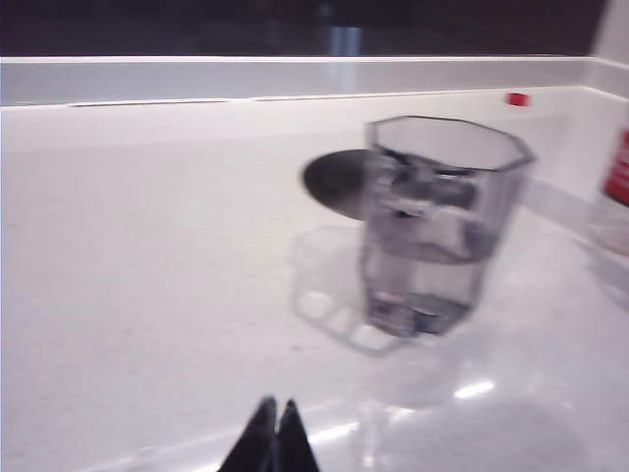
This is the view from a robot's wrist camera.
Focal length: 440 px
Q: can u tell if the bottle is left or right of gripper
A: Right
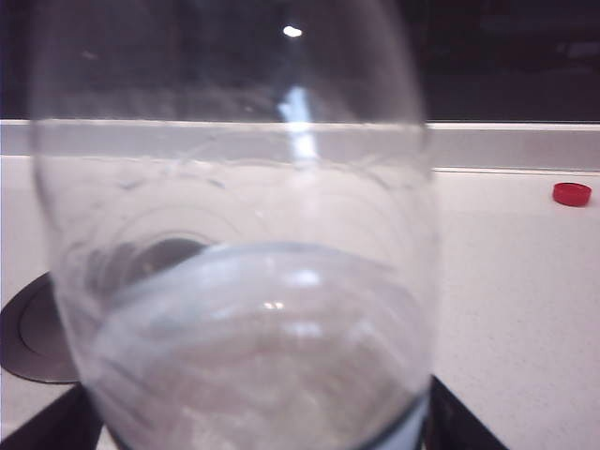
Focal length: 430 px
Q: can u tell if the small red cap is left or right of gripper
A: Right
